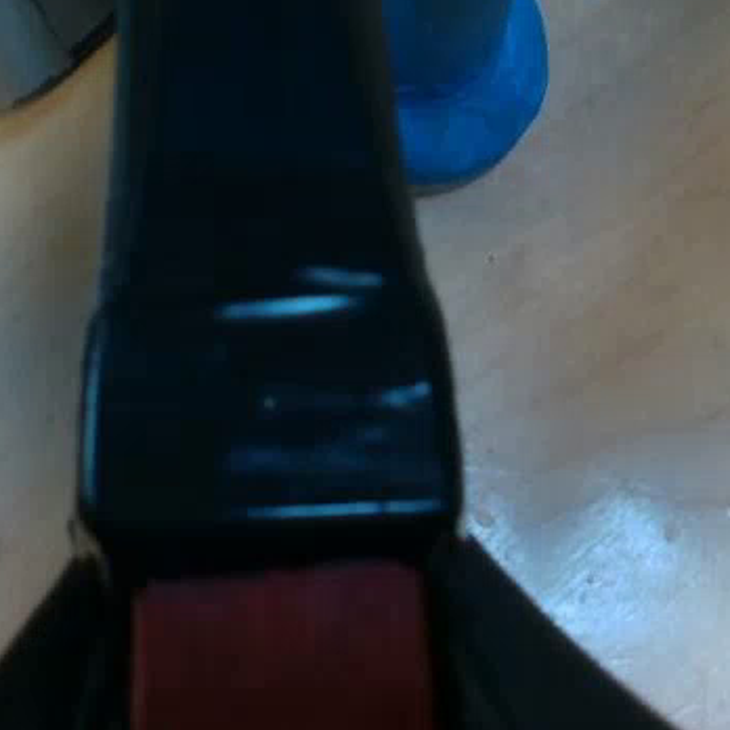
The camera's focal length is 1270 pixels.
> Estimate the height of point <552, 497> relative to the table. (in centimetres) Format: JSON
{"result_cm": 0.0}
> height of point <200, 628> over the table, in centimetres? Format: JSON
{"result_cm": 15.4}
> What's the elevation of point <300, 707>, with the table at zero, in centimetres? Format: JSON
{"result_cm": 15.4}
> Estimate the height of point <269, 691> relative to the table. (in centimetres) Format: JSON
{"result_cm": 15.4}
